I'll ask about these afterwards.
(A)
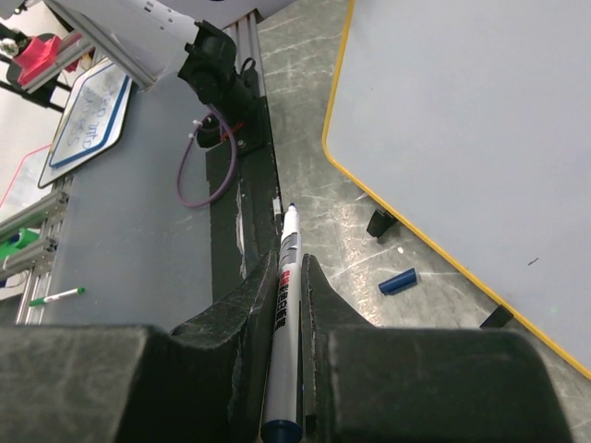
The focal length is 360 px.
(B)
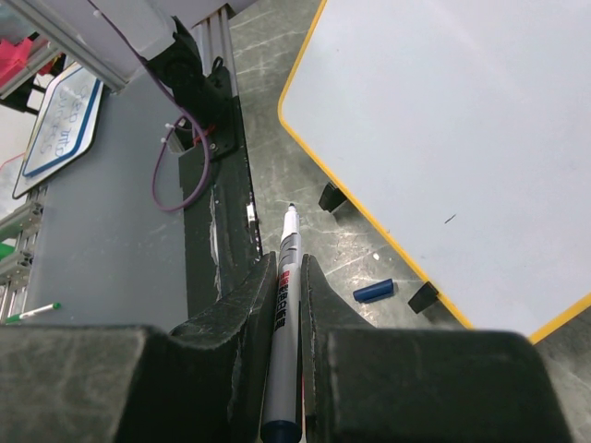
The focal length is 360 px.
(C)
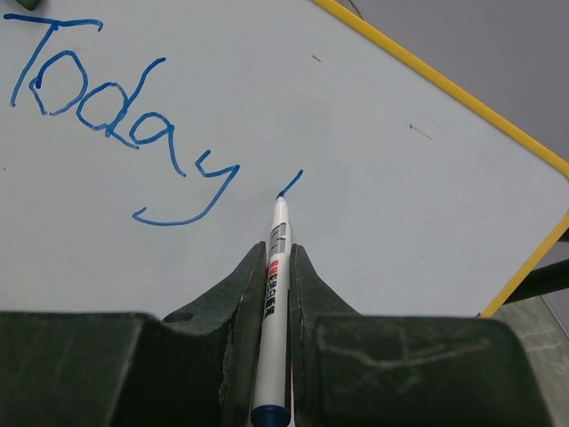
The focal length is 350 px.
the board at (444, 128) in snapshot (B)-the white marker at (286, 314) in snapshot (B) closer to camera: the white marker
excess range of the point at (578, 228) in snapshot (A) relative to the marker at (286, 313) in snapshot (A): 142 millimetres
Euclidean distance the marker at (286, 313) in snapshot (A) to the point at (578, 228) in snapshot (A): 252 millimetres
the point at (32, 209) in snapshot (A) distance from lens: 793 millimetres
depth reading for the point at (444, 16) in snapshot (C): 516 millimetres
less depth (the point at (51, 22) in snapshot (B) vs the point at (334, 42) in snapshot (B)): the point at (334, 42) in snapshot (B)
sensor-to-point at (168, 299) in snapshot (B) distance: 491 millimetres
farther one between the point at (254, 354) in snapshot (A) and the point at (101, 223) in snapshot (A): the point at (101, 223) in snapshot (A)
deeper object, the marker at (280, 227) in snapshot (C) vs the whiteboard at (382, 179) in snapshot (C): the whiteboard
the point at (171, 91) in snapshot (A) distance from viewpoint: 788 millimetres
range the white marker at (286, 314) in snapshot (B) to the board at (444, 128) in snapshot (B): 228 millimetres
